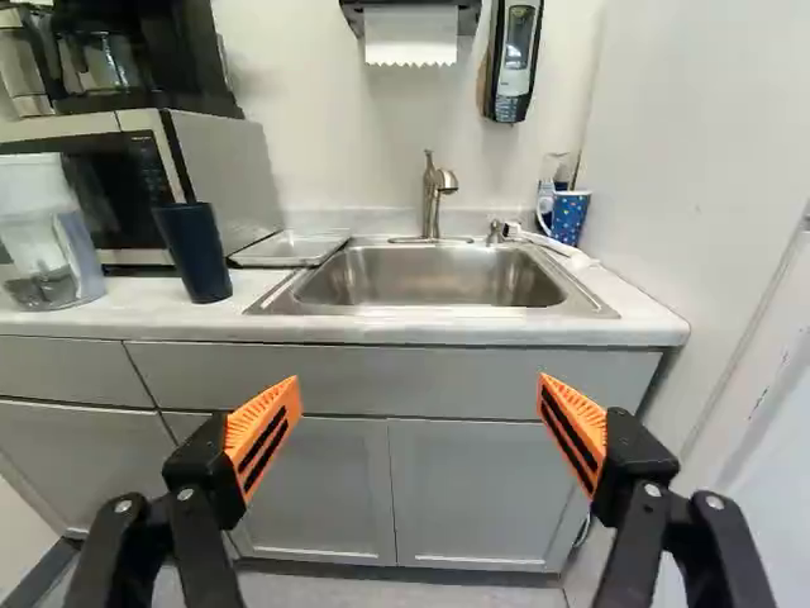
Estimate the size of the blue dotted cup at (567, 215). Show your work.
Physical span ≈ 12.8 cm
Edge pixels: (561, 241), (574, 191)
Span in the image = √((574 − 561)² + (241 − 191)²) = 52 px
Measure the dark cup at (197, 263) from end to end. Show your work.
Physical span ≈ 16.7 cm
Edge pixels: (180, 204), (208, 301)
Span in the image = √((208 − 180)² + (301 − 204)²) = 101 px
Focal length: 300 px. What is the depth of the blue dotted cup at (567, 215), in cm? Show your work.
Distance = focal length × physical span ÷ span in the image = 300 × 12.8 ÷ 52 = 73.8 cm
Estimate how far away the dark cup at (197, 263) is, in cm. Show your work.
Distance = focal length × physical span ÷ span in the image = 300 × 16.7 ÷ 101 = 49.6 cm
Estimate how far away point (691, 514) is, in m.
0.100
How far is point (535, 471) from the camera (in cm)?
62.3
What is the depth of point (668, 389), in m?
0.490
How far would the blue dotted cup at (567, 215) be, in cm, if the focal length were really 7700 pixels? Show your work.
Distance = focal length × physical span ÷ span in the image = 7700 × 12.8 ÷ 52 = 1895.4 cm
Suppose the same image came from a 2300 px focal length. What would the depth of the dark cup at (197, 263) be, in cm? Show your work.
Distance = focal length × physical span ÷ span in the image = 2300 × 16.7 ÷ 101 = 380.3 cm
